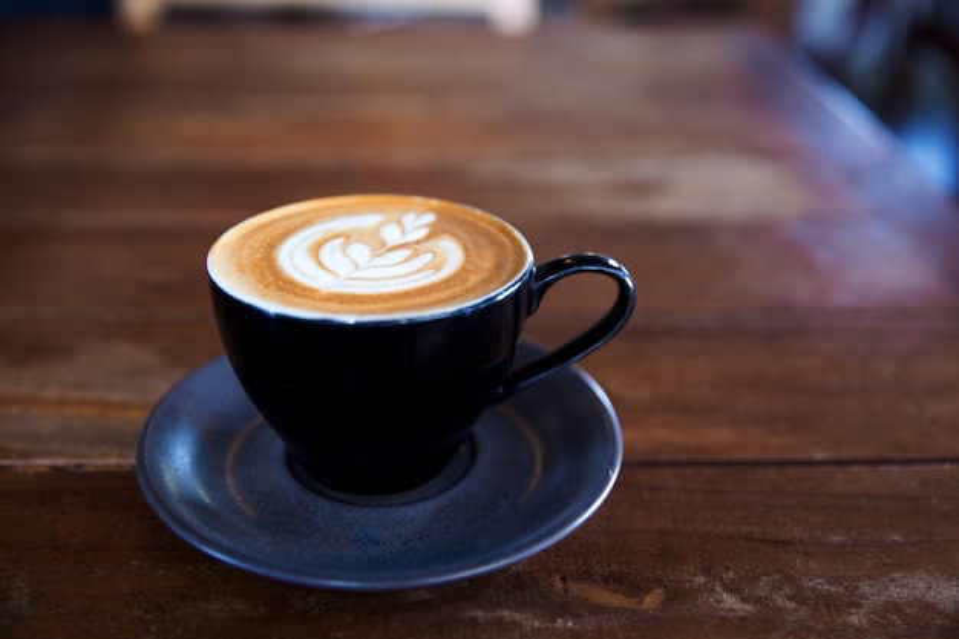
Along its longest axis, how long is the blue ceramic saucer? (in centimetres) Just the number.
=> 14.2
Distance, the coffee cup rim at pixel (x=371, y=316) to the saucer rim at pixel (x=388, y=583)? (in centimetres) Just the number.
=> 7.5
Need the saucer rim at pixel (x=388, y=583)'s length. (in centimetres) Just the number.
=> 13.1
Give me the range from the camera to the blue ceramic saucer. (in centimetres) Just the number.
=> 42.3
